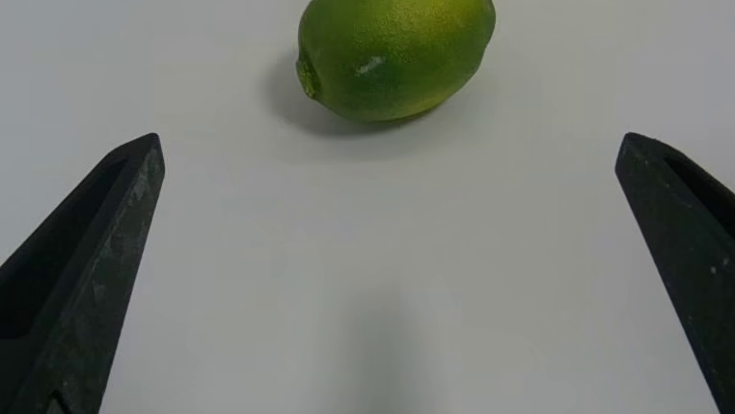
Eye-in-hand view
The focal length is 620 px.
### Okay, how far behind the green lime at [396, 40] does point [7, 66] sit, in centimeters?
8.0 centimeters

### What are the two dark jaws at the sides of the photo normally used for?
They are used for gripping and picking up objects.

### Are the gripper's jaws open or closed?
Wide open

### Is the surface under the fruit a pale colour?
Yes, the surface is pale.

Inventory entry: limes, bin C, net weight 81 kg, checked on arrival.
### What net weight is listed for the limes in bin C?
The listed net weight is 81 kg.

